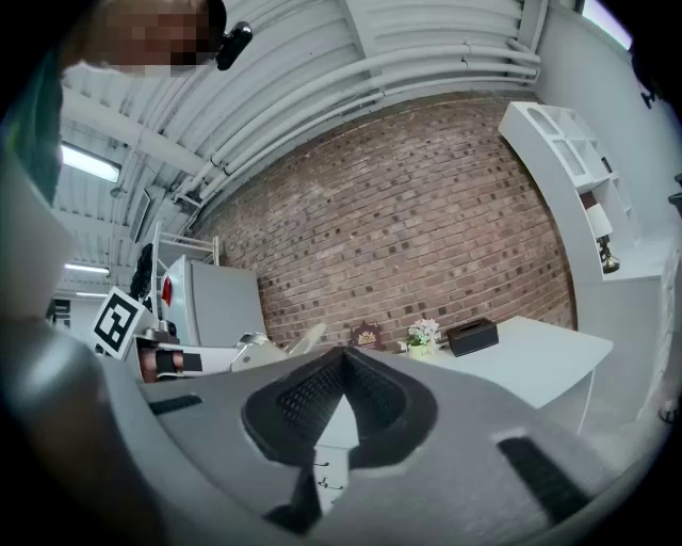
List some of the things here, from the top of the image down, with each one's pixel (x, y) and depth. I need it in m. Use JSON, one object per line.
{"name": "white refrigerator", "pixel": [207, 305], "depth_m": 0.770}
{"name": "black tissue box", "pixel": [478, 334], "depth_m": 0.529}
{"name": "potted flower plant", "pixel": [422, 336], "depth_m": 0.633}

